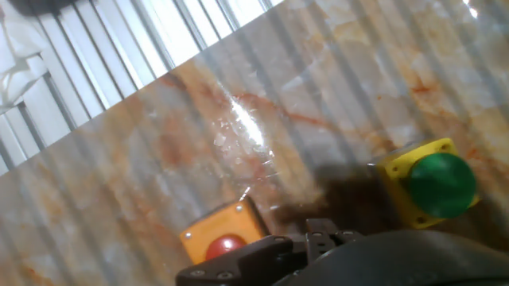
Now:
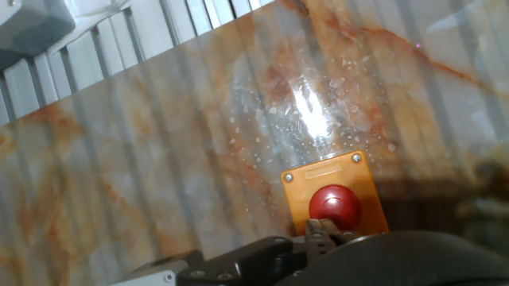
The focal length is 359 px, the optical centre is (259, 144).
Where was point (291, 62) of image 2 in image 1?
[179, 129]
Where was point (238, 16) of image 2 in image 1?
[126, 97]
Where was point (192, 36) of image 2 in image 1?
[87, 120]
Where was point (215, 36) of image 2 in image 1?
[108, 116]
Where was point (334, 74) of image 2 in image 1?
[216, 134]
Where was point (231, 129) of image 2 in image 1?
[136, 196]
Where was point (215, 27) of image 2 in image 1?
[106, 109]
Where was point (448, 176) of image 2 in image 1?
[319, 202]
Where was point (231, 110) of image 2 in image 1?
[133, 178]
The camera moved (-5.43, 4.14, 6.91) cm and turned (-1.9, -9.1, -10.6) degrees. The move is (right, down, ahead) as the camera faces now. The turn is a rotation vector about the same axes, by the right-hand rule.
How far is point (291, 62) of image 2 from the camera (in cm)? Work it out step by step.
Match in image 1: (179, 129)
Lens distortion: small
Corrected for the turn = (179, 129) rotated by (1.9, 9.1, 10.6) degrees = (242, 109)
Disparity in x = 242 - 291 = -49 px
Pixels from centre = 242 - 259 = -17 px
Depth = (focal length * move right - pixels from centre * move ahead) / disparity = (359 * (-5.43) - (-17) * 6.91) / (-49) = (-1949.37 - (-117.47)) / (-49) = -1831.9 / (-49) = 37.4 cm
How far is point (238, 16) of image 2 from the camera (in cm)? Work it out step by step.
Match in image 1: (126, 97)
Lens distortion: small
Corrected for the turn = (126, 97) rotated by (1.9, 9.1, 10.6) degrees = (198, 69)
Disparity in y = 69 - 16 = 53 px
Pixels from centre = 69 - 144 = -75 px
Depth = (focal length * move down - pixels from centre * move ahead) / disparity = (359 * 4.14 - (-75) * 6.91) / 53 = (1486.26 - (-518.25)) / 53 = 2004.51 / 53 = 37.8 cm
